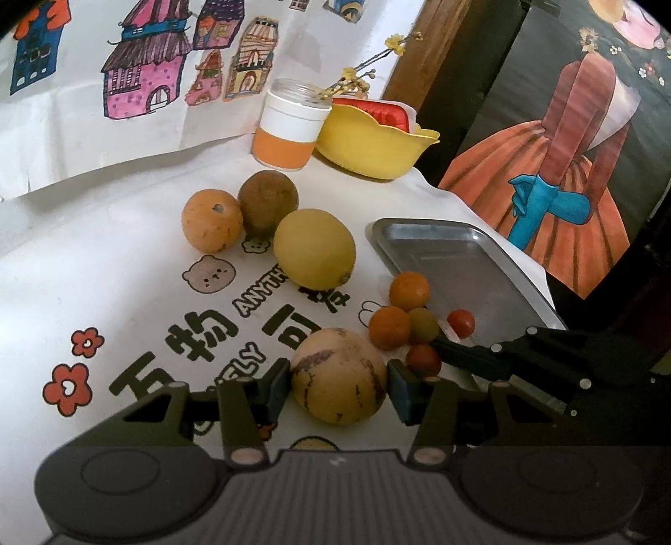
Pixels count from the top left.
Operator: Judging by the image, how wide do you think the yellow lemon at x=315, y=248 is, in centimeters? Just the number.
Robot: 5.8
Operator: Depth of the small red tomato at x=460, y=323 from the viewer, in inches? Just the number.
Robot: 9.6
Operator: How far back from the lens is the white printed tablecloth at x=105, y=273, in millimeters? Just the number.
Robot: 166
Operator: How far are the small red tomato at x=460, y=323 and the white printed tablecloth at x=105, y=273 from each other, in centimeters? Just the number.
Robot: 27.2
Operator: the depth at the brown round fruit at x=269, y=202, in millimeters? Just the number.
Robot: 224
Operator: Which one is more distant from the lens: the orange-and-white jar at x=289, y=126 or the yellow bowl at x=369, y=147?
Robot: yellow bowl
